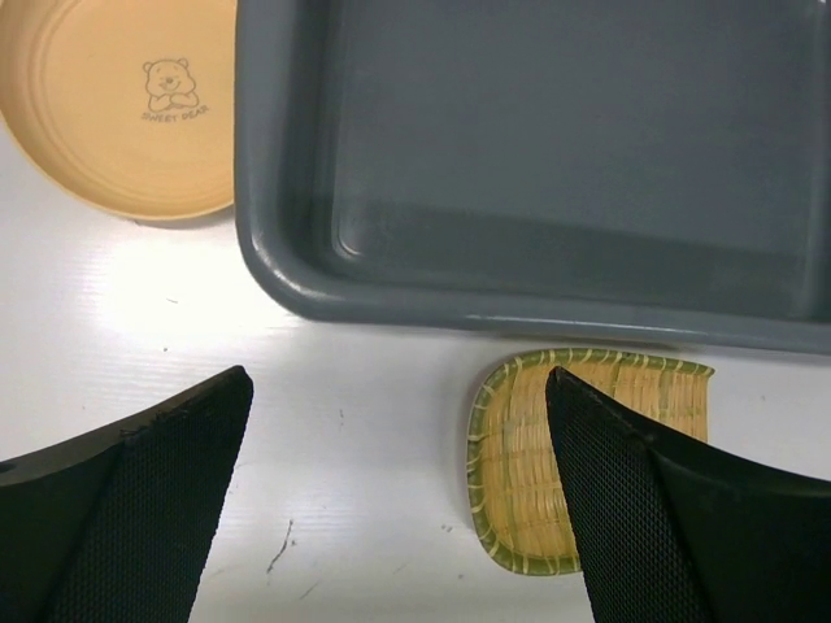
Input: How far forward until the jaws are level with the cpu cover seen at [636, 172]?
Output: This photo doesn't show any cpu cover.
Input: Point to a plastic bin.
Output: [545, 144]
